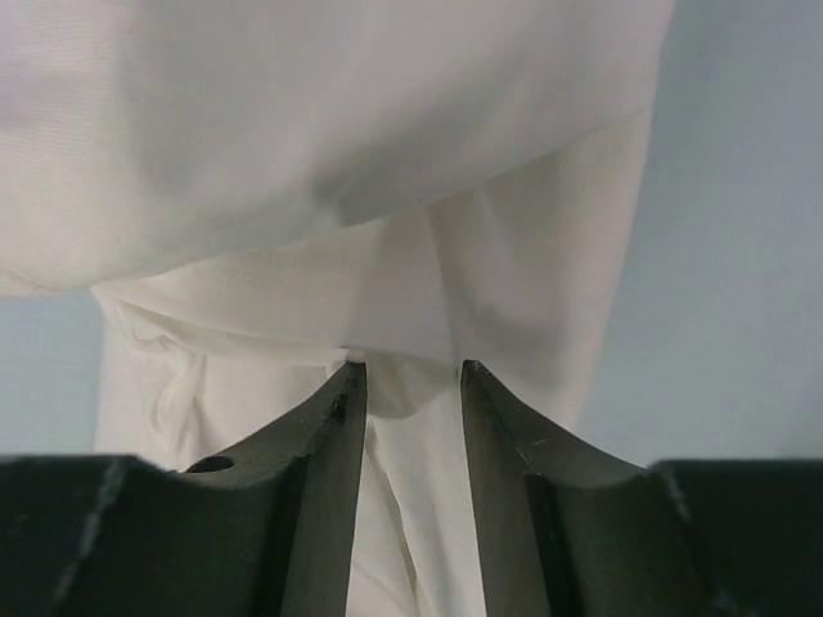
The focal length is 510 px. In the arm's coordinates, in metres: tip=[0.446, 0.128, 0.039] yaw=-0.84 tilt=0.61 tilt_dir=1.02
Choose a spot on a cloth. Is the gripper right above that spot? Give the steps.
Cloth: pixel (289, 189)
Going straight down, the gripper lands at: (417, 361)
Offset right in the image ≈ -0.016 m
Offset up in the image ≈ 0.054 m
Image right, in the arm's axes = (cos(yaw), sin(yaw)) = (cos(-0.84), sin(-0.84)) = (0.667, -0.745)
Image up, in the arm's axes = (-sin(yaw), cos(yaw)) = (0.745, 0.667)
Move = offset right × image right + offset up × image up = -0.016 × (0.667, -0.745) + 0.054 × (0.745, 0.667) = (0.030, 0.048) m
New position = tip + move = (0.446, 0.128) + (0.030, 0.048) = (0.476, 0.176) m
Distance to move = √(0.030² + 0.048²) = 0.057 m
Lined up (within 0.02 m)? 0.057 ≥ 0.02, so no
